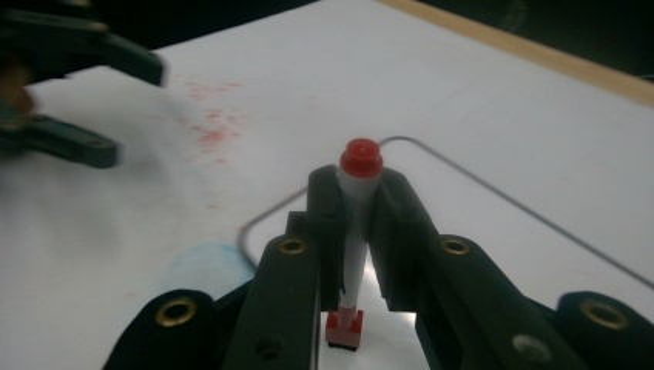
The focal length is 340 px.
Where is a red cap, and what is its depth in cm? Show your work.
Location: (361, 161)
Opposite edges: (341, 158), (381, 158)
Apparent span = 381 - 341 = 40 px
Real span ≈ 1.1 cm
Distance from the camera = focal length · real span / apparent span = 340 · 1.1 / 40 = 9.4 cm
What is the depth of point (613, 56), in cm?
132.6
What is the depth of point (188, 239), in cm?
20.8
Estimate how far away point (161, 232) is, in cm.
21.2
